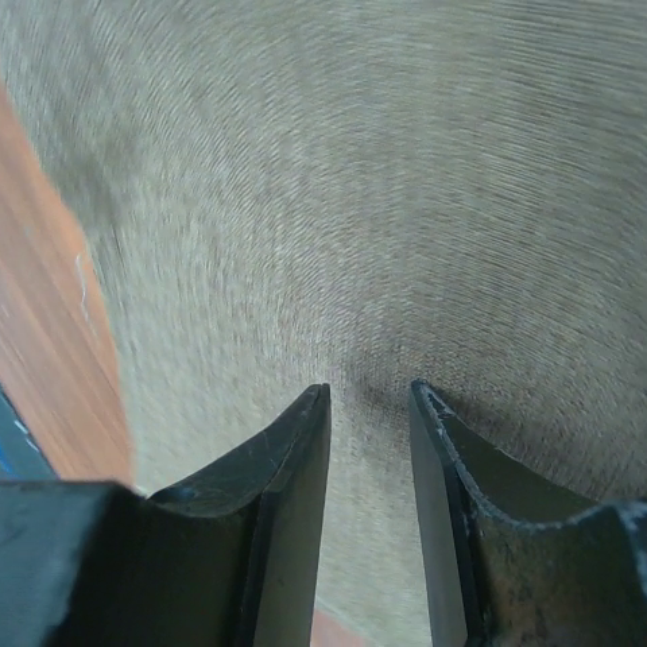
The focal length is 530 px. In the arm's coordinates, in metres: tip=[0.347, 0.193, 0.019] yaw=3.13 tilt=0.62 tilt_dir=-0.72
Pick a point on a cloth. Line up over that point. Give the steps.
Cloth: pixel (370, 394)
Going straight down, the gripper lands at: (384, 378)
Gap right in the picture ≈ -0.005 m
Gap up in the picture ≈ -0.007 m
Picture right, in the arm's axes = (cos(yaw), sin(yaw)) = (cos(3.13), sin(3.13)) = (-1.000, 0.012)
Picture up, in the arm's axes = (-sin(yaw), cos(yaw)) = (-0.012, -1.000)
Move = gap right · picture right + gap up · picture up = -0.005 · (-1.000, 0.012) + (-0.007) · (-0.012, -1.000) = (0.005, 0.007) m
Goal = tip + move = (0.347, 0.193) + (0.005, 0.007) = (0.352, 0.200) m
Distance to move = √(0.005² + 0.007²) = 0.009 m
Already lined up (within 0.02 m)? 0.009 < 0.02, so yes
